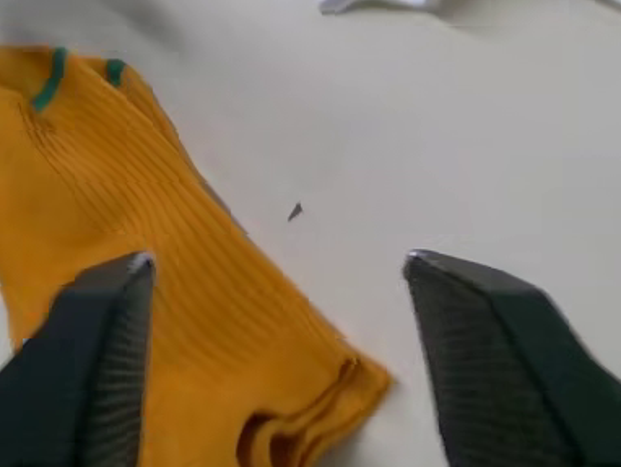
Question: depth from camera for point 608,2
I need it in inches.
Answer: 9.0

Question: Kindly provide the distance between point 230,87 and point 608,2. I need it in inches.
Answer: 5.3

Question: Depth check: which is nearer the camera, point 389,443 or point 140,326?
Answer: point 140,326

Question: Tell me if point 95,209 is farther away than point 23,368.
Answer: yes

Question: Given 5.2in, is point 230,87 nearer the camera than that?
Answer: no

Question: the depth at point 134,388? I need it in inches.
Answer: 3.1

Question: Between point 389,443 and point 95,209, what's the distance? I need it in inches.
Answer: 4.6

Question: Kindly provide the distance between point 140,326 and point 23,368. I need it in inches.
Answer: 0.8

